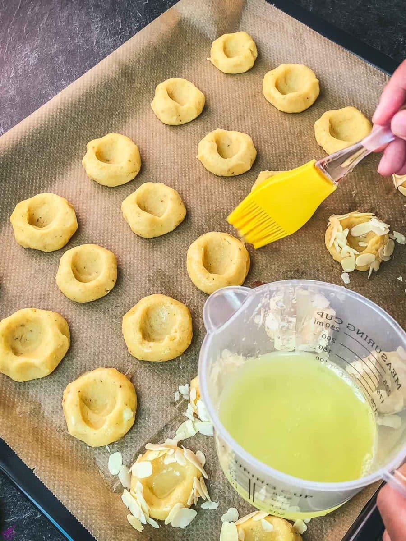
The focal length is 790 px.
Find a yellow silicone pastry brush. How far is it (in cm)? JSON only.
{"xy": [298, 192], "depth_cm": 49.9}
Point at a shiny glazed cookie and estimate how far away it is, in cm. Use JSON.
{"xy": [99, 406], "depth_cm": 49.3}
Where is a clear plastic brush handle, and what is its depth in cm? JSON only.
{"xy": [354, 154], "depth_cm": 47.7}
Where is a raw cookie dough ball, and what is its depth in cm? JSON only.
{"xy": [166, 478], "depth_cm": 46.8}
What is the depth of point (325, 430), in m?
0.41
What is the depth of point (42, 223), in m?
0.55
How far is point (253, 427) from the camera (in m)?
0.41
